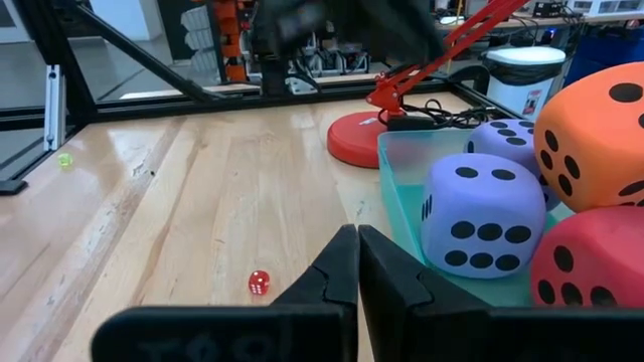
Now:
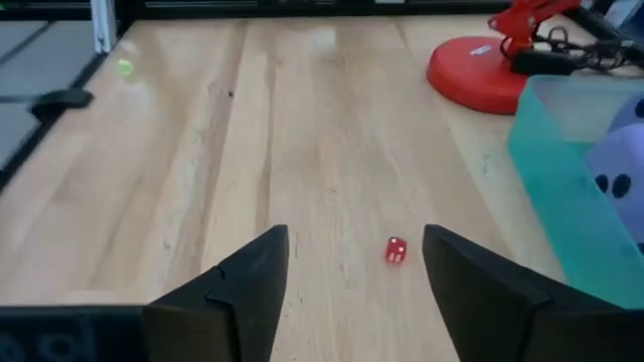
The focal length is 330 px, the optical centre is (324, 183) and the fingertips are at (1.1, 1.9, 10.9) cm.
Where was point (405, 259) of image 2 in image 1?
[266, 289]
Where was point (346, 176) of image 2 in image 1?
[235, 229]
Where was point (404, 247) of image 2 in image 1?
[263, 278]
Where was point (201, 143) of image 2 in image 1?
[114, 214]
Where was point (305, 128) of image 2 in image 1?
[210, 194]
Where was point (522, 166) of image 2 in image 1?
[387, 205]
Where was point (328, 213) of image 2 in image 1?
[210, 260]
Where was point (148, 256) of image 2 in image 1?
[28, 313]
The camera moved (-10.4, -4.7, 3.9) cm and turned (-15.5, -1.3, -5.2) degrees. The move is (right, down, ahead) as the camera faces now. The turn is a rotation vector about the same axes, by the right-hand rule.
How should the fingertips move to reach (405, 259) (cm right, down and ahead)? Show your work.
Match in image 1: (266, 289)
Lens distortion: small
Without the rotation = (266, 289) rotated by (15.5, 1.3, 5.2) degrees = (271, 191)
Shift in x = 271 - 405 = -134 px
Pixels from centre = 271 - 324 = -53 px
Depth = (focal length * move right - pixels from centre * move ahead) / shift = (330 * (-10.4) - (-53) * 3.9) / (-134) = (-3432 - (-206.7)) / (-134) = -3225.3 / (-134) = 24.1 cm
Right of the camera = (x - centre x) * depth / focal length = (405 - 324) * 24.1 / 330 = 5.9 cm
Down from the camera = (y - centre y) * depth / focal length = (259 - 183) * 24.1 / 330 = 5.6 cm
From the fingertips = (right, down, depth) - fingertips = (5.9, 5.6, 24.1) - (1.1, 1.9, 10.9) = (4.8, 3.7, 13.2) cm
Between the fingers? no
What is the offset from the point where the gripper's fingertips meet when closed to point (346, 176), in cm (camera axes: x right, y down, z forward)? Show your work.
Match in image 1: (235, 229)
Lens distortion: small
Without the rotation = (235, 229) rotated by (15.5, 1.3, 5.2) degrees = (243, 131)
Shift in x = 243 - 346 = -103 px
Pixels from centre = 243 - 324 = -81 px
Depth = (focal length * move right - pixels from centre * move ahead) / shift = (330 * (-10.4) - (-81) * 3.9) / (-103) = (-3432 - (-315.9)) / (-103) = -3116.1 / (-103) = 30.3 cm
Right of the camera = (x - centre x) * depth / focal length = (346 - 324) * 30.3 / 330 = 2.0 cm
Down from the camera = (y - centre y) * depth / focal length = (176 - 183) * 30.3 / 330 = -0.6 cm
From the fingertips = (right, down, depth) - fingertips = (2.0, -0.6, 30.3) - (1.1, 1.9, 10.9) = (0.9, -2.5, 19.4) cm
Between the fingers? no
